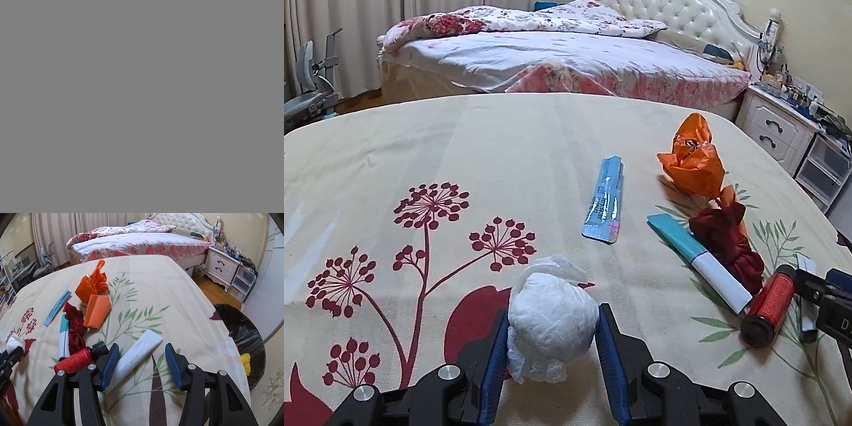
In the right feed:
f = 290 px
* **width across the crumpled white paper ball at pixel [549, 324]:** 3.2 cm.
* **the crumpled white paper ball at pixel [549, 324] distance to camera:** 9.6 cm.
